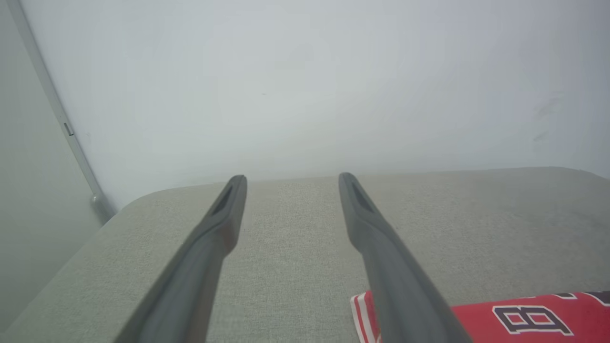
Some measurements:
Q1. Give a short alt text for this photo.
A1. Gripper over grey surface with cloth at lower right

Q2. Would you say the point at <524, 317> lies more than 5.8 inches from where the camera is? Return a boolean.
A2. True

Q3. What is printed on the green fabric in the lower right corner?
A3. The fabric is red, not green; it has black lettering outlined in white.

Q4. distance from camera to the surface at <471, 20>?
A4. 22 inches

Q5. In terms of distance from the camera, does the surface at <464, 202> exceed the surface at <518, 171>? Return a boolean.
A5. False

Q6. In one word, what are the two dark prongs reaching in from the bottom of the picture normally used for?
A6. Gripping

